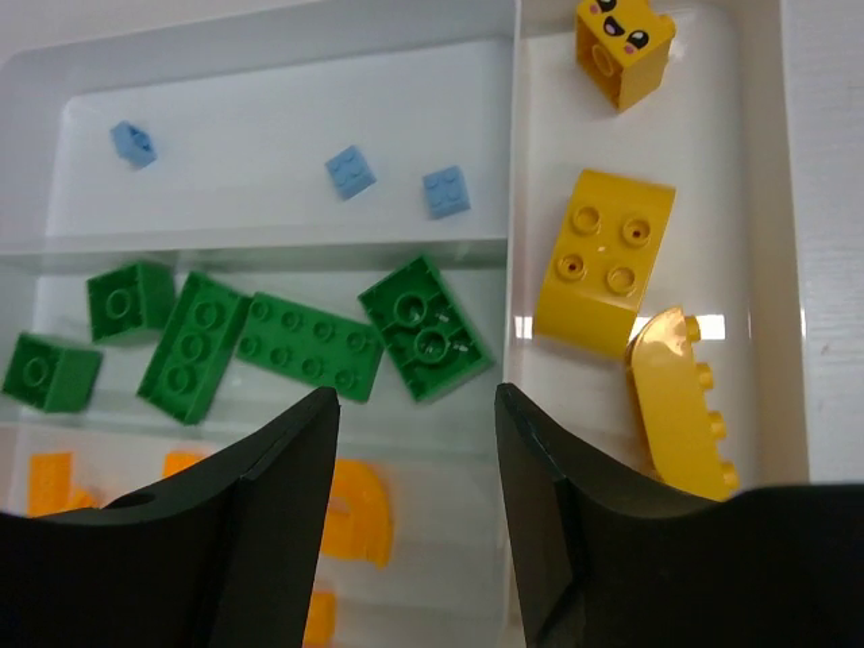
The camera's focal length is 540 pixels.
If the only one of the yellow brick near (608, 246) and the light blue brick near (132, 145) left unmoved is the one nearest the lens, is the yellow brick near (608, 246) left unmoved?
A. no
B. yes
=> B
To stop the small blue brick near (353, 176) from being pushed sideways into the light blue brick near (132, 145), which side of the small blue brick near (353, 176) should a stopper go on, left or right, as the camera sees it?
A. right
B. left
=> B
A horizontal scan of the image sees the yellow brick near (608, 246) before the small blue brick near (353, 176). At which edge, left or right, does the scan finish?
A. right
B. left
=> B
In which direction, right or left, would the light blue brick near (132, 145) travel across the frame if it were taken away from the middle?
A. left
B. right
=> A
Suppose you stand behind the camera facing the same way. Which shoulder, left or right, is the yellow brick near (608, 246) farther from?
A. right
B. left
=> B
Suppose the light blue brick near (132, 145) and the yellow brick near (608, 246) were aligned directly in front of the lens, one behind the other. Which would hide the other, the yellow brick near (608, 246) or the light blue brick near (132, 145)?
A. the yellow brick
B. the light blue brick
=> A
